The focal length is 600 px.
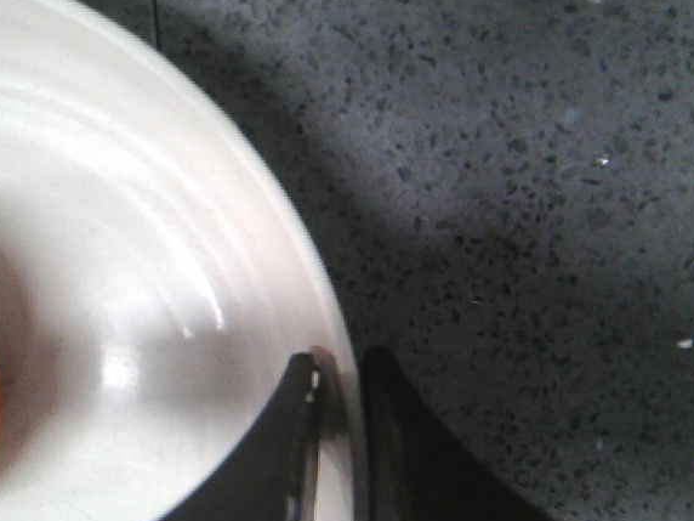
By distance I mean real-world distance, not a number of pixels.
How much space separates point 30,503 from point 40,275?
0.053 metres

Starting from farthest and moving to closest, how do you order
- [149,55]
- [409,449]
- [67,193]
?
[67,193], [149,55], [409,449]

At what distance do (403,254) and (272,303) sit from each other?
1.23 inches

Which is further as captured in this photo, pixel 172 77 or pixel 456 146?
pixel 456 146

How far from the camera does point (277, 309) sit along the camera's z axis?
124mm

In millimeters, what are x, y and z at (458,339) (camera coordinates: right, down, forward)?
(25, 18, 135)

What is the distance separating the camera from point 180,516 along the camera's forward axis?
6.6 cm

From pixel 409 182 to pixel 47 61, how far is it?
3.07 inches

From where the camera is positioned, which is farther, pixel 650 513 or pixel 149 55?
pixel 650 513

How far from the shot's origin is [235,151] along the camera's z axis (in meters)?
0.112

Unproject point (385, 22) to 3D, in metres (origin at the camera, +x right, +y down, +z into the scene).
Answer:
(0.008, -0.051, 0.127)

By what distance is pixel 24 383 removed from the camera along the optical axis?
0.135 m

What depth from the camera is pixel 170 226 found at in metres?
0.129

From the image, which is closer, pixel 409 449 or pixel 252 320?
pixel 409 449

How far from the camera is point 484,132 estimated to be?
129 mm

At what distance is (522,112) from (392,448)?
0.080 metres

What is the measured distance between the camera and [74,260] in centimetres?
13.1

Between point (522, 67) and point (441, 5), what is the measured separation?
22mm

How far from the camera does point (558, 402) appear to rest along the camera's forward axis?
13.6 cm

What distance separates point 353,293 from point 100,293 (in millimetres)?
56

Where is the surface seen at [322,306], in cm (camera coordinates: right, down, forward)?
(-0.5, 0.8, 10.8)

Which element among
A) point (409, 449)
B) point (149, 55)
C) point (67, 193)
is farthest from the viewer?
point (67, 193)

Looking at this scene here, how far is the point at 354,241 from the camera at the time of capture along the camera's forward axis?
5.26 inches
